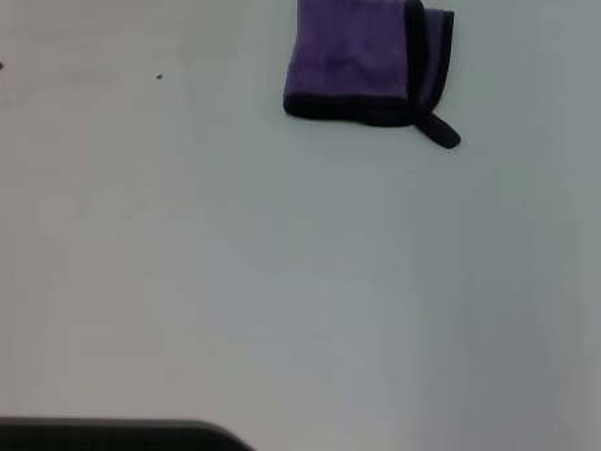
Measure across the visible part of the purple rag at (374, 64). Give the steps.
Actual span ~ 11.2 cm
Edges: (293, 53), (446, 75)
Span in pixels = sqrt((446 - 293)**2 + (75 - 53)**2) = 155 px
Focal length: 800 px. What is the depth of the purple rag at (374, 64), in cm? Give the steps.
Depth = focal length * actual span / span in pixels = 800 * 11.2 / 155 = 57.8 cm
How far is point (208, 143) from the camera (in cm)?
55.6
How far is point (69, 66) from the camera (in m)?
0.589
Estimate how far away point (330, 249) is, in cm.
51.6
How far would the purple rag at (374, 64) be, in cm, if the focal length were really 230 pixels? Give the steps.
Depth = focal length * actual span / span in pixels = 230 * 11.2 / 155 = 16.6 cm
